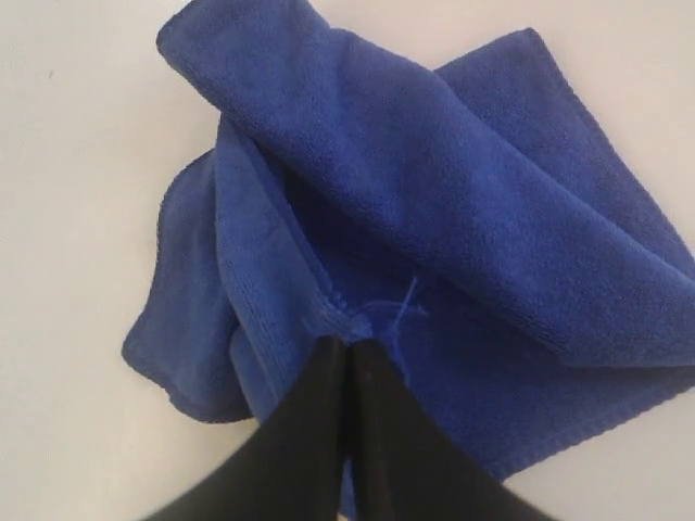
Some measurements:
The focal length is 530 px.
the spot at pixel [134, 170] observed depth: 301 millimetres.
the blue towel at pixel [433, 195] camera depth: 220 millimetres.
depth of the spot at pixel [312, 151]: 218 millimetres.
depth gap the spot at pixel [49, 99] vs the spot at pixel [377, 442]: 255 millimetres.
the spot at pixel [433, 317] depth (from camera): 228 millimetres.
